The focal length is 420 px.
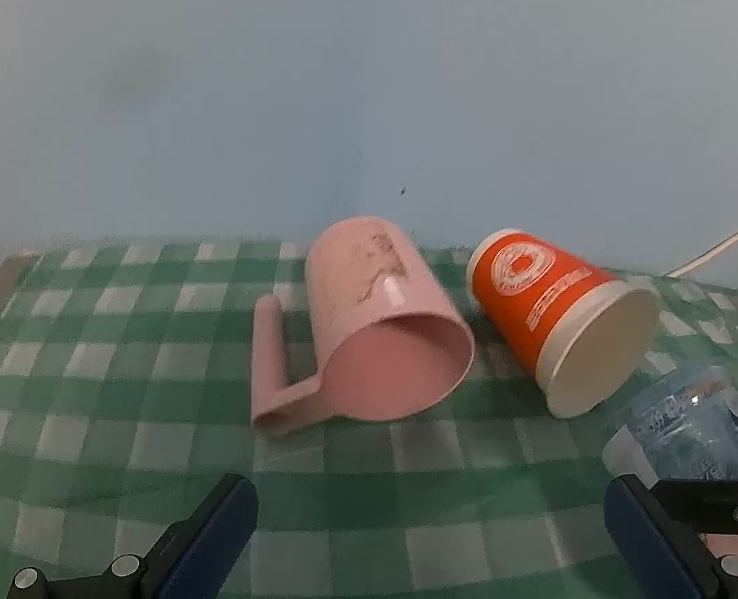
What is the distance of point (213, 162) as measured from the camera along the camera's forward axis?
0.28 metres

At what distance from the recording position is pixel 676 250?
1.120 ft

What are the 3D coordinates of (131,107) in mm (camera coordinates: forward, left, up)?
(249, 178, 145)

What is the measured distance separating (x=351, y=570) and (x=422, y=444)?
0.07 meters

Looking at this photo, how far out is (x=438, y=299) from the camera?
181 millimetres

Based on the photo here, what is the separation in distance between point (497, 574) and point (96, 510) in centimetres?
18.8

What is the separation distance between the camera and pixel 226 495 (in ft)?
0.30

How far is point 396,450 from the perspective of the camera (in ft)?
0.63

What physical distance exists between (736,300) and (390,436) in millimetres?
449

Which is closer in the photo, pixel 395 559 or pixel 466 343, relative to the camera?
pixel 395 559

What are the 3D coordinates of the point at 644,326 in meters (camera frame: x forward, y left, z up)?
(0.203, -0.158, -0.012)

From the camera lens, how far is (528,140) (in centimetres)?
28.3

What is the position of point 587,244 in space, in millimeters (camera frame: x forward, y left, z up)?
(340, -195, 55)

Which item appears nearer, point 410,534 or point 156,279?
point 410,534

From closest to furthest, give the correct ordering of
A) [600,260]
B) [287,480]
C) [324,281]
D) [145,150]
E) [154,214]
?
[287,480]
[324,281]
[145,150]
[154,214]
[600,260]

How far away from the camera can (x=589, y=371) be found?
0.21 meters

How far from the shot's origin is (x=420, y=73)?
25.3 centimetres

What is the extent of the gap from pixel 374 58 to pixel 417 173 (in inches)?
3.71

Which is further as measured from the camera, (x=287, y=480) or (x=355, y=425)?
(x=355, y=425)

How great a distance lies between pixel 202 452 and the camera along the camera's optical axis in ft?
0.59

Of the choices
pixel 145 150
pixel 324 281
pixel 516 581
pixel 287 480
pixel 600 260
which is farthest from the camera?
pixel 600 260

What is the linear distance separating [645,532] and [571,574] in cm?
11.1

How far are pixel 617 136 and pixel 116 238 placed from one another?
0.42 m
